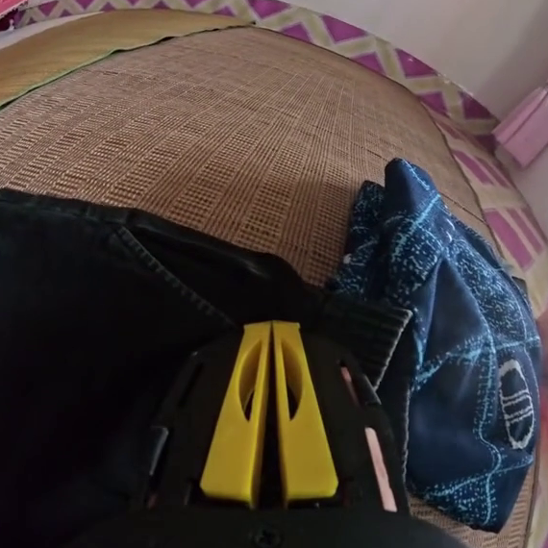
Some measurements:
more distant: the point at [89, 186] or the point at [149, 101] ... point at [149, 101]
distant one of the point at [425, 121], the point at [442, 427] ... point at [425, 121]
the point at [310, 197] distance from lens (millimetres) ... 507
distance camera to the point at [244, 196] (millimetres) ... 451
